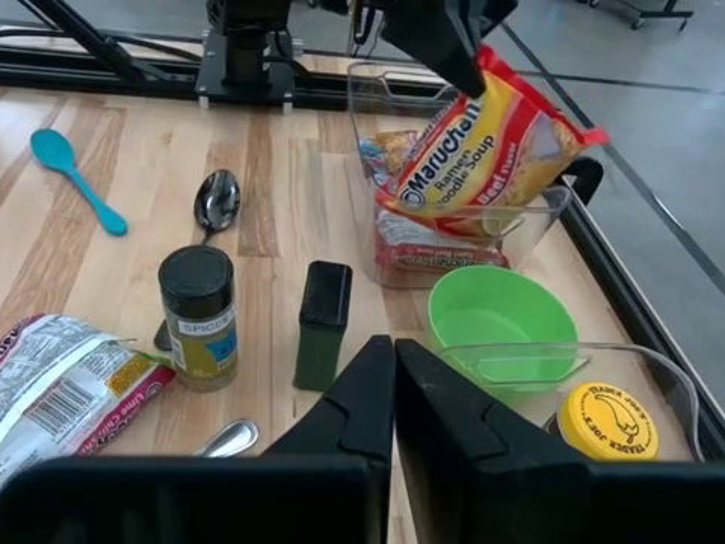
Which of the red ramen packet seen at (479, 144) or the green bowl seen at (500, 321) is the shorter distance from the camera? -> The red ramen packet.
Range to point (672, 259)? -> 207.8 centimetres.
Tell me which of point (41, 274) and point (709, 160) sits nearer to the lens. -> Point (41, 274).
